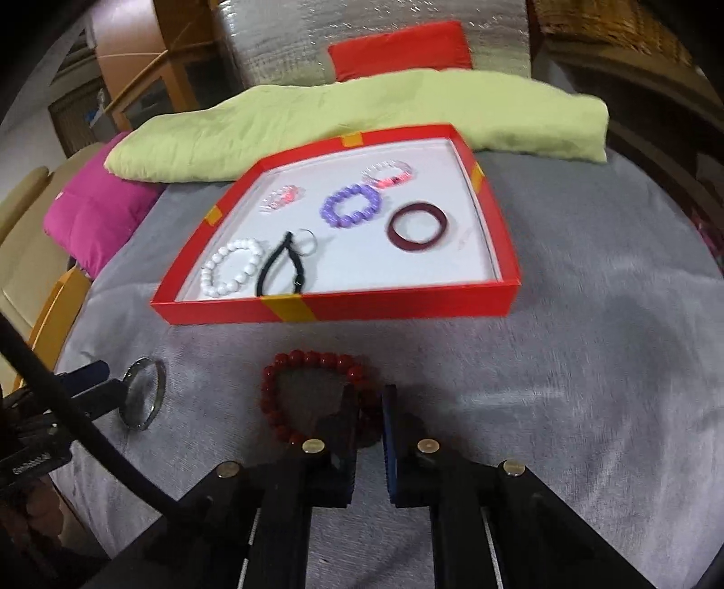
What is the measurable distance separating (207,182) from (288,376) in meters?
0.437

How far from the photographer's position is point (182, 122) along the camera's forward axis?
340 millimetres

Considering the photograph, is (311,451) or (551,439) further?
(551,439)

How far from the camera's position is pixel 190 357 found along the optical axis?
0.571ft

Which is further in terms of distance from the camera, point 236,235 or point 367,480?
point 236,235

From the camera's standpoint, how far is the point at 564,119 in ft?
0.720

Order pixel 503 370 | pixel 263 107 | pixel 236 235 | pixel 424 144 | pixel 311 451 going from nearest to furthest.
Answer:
1. pixel 311 451
2. pixel 503 370
3. pixel 236 235
4. pixel 424 144
5. pixel 263 107

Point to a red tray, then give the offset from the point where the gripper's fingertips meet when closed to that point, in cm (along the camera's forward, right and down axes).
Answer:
(344,308), offset (2.3, -1.3, -4.2)

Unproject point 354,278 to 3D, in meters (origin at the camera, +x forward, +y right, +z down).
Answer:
(0.181, -0.008, -0.026)

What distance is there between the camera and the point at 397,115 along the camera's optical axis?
0.969 feet

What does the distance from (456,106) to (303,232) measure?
26.7 centimetres

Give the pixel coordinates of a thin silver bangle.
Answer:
(143, 392)

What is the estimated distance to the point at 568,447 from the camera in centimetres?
9.5

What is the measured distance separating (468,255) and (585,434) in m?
0.132

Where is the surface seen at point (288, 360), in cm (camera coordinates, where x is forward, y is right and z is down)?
(14.9, -4.4, 2.3)

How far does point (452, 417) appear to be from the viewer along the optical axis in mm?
119

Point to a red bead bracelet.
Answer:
(312, 390)

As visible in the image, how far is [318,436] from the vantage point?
0.290 feet

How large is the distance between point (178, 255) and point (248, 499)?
235 millimetres

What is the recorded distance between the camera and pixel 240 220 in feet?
0.892
